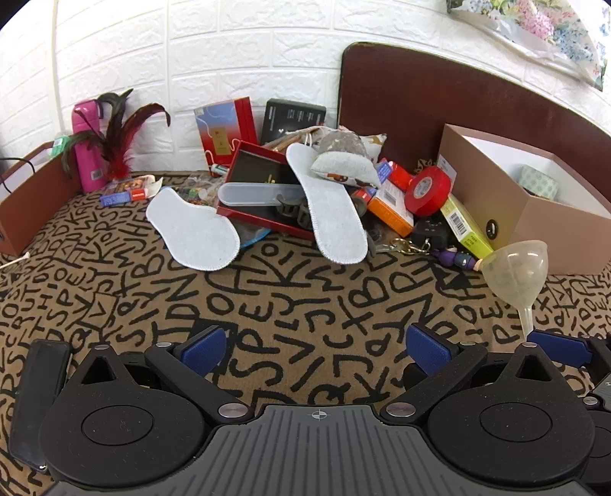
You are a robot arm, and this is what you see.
Hey, which is nearer the camera, pixel (439,413) or pixel (327,91)?
Pixel (439,413)

Hey, which is nearer the camera, pixel (121,77) or pixel (237,481)?
Pixel (237,481)

Hey, which is nearer the camera, pixel (334,46) or pixel (522,456)?
Pixel (522,456)

